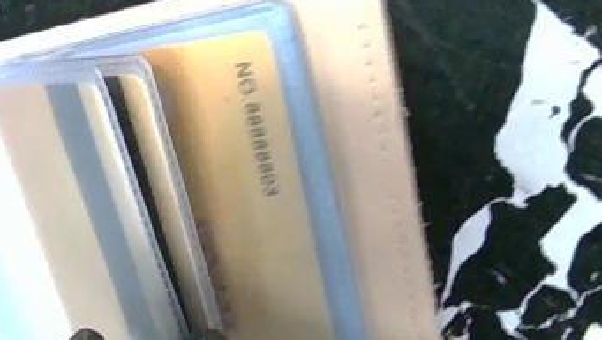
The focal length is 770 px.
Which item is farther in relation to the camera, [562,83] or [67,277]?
[67,277]

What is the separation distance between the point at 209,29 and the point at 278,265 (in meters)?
0.047

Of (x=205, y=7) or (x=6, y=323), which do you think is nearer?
(x=205, y=7)

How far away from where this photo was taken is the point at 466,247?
0.141 metres

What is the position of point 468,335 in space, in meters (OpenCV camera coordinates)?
(0.031, 0.032, 0.148)

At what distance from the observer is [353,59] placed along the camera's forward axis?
135 millimetres

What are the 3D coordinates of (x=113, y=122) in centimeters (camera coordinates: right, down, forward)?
(-3.6, -0.9, 14.4)

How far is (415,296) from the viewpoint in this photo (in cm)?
14.9

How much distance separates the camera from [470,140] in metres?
0.134

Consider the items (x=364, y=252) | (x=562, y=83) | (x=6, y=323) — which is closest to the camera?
(x=562, y=83)

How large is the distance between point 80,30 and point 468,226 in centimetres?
8.5

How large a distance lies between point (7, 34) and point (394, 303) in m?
0.100

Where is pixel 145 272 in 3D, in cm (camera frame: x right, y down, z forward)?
(-3.3, 2.1, 15.6)

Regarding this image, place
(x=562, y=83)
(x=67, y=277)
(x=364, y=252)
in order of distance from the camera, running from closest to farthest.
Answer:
(x=562, y=83) → (x=364, y=252) → (x=67, y=277)

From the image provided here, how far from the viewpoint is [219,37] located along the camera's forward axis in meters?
0.139

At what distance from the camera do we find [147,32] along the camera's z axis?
148 mm

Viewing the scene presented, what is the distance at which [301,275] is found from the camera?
15.1 centimetres

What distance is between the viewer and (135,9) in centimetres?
14.9

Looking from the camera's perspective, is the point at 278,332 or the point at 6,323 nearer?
the point at 278,332

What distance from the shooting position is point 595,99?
0.125 meters

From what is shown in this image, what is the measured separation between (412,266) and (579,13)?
0.169 ft

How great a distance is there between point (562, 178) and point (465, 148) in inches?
0.62

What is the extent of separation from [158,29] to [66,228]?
0.159 feet
